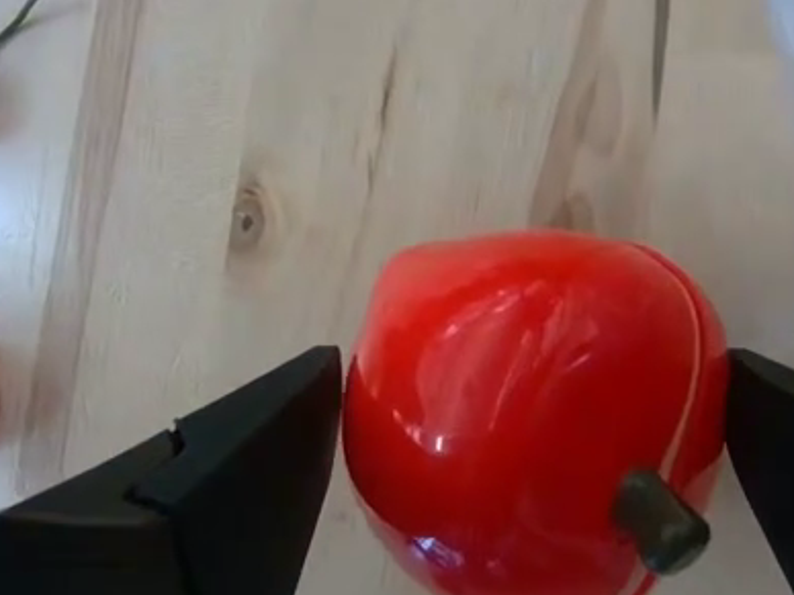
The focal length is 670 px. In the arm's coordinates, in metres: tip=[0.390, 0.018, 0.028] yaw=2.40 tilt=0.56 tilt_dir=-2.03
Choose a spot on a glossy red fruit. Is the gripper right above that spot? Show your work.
Glossy red fruit: pixel (539, 364)
Where the gripper would land: (531, 376)
Offset right in the picture ≈ 0.004 m
Offset up in the picture ≈ 0.001 m
Picture right, in the arm's axes = (cos(yaw), sin(yaw)) = (cos(2.40), sin(2.40)) = (-0.737, 0.675)
Picture up, in the arm's axes = (-sin(yaw), cos(yaw)) = (-0.675, -0.737)
Move = offset right · picture right + offset up · picture up = 0.004 · (-0.737, 0.675) + 0.001 · (-0.675, -0.737) = (-0.004, 0.002) m
Goal = tip + move = (0.390, 0.018) + (-0.004, 0.002) = (0.386, 0.020) m
Length of the move = √((-0.004)² + 0.002²) = 0.004 m
Lined up (within 0.02 m)? 0.004 < 0.02, so yes
